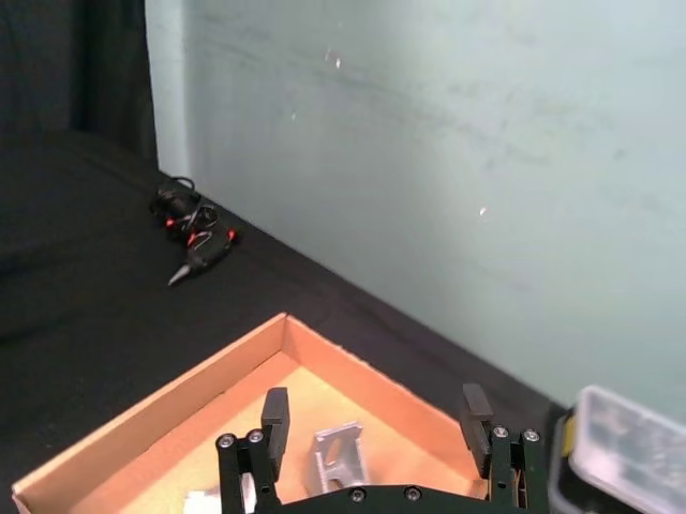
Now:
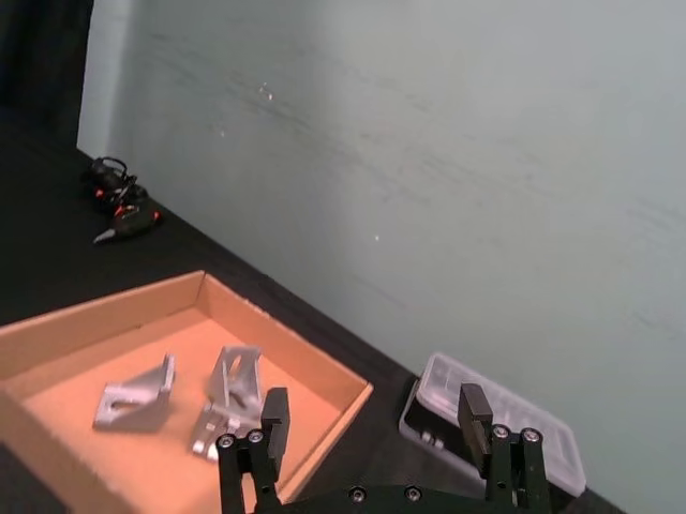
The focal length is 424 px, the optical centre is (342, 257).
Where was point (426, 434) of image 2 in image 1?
[591, 511]
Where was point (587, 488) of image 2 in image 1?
out of view
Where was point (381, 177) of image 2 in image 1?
[480, 138]
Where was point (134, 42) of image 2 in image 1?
[191, 30]
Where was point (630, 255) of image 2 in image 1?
out of view
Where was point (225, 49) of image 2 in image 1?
[281, 17]
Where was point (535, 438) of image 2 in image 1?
on the gripper
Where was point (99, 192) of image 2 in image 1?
[169, 221]
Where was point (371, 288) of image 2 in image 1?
[481, 269]
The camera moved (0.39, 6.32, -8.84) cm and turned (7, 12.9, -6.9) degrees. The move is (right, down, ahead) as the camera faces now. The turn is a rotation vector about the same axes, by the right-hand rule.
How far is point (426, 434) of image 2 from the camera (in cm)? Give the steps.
Match in image 1: (591, 511)
Lens distortion: small
With the camera's turn undone = (591, 511) rotated by (-7, -12.9, 6.9) degrees = (457, 581)
Shift in y = 581 - 434 = 147 px
Pixels from centre = 581 - 257 = 324 px
Depth = (focal length · move down - pixels from centre · move ahead) / shift = (424 · 6.32 - 324 · (-8.84)) / 147 = (2679.68 - (-2864.16)) / 147 = 5543.84 / 147 = 37.7 cm
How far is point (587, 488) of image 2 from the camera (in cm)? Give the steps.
Match in image 1: out of view, so can't triangulate
Estimated depth ≈ 43.1 cm
